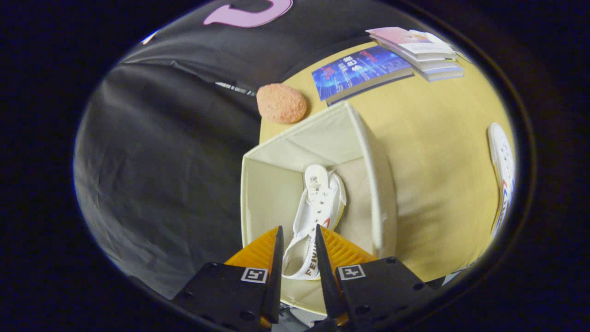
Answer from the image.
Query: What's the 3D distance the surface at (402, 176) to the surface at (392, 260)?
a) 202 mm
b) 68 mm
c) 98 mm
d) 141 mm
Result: a
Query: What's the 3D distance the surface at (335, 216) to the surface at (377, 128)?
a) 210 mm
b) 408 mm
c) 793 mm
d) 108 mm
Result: a
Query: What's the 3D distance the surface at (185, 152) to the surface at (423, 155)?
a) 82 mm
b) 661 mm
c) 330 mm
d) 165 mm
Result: b
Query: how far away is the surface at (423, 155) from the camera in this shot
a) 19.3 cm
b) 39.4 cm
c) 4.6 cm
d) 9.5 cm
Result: a
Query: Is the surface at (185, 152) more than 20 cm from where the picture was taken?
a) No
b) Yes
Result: b
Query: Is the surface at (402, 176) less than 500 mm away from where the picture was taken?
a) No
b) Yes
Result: b
